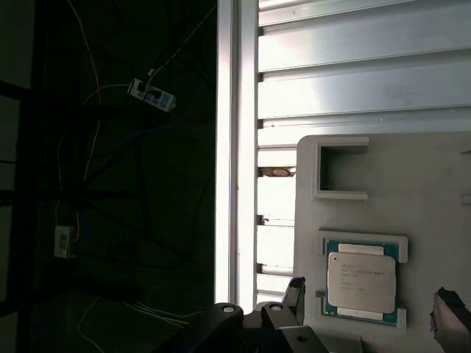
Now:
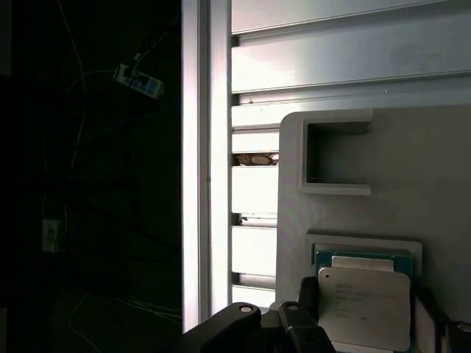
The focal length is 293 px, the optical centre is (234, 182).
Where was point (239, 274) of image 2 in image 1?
[261, 265]
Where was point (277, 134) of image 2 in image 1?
[294, 152]
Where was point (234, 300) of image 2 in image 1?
[257, 286]
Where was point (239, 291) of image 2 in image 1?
[261, 279]
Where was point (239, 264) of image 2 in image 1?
[262, 256]
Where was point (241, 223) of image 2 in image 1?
[264, 224]
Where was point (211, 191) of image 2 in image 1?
[239, 197]
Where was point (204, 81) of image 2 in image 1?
[235, 108]
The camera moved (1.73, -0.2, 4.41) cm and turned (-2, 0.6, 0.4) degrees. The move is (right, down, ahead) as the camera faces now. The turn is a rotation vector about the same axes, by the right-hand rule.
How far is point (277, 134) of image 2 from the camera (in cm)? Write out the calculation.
Match in image 1: (294, 152)
Lens distortion: small
With the camera's turn undone = (294, 152) rotated by (2, -0.6, -0.4) degrees = (291, 141)
Shift in x = 291 - 277 = 14 px
Pixels from centre = 291 - 234 = 57 px
Depth = (focal length * move right - pixels from centre * move ahead) / shift = (293 * 1.73 - 57 * 4.41) / 14 = (506.89 - 251.37) / 14 = 255.52 / 14 = 18.3 cm
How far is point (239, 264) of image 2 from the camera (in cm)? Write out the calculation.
Match in image 1: (262, 256)
Lens distortion: small
With the camera's turn undone = (262, 256) rotated by (2, -0.6, -0.4) degrees = (259, 245)
Shift in x = 259 - 239 = 20 px
Pixels from centre = 259 - 234 = 25 px
Depth = (focal length * move right - pixels from centre * move ahead) / shift = (293 * 1.73 - 25 * 4.41) / 20 = (506.89 - 110.25) / 20 = 396.64 / 20 = 19.8 cm
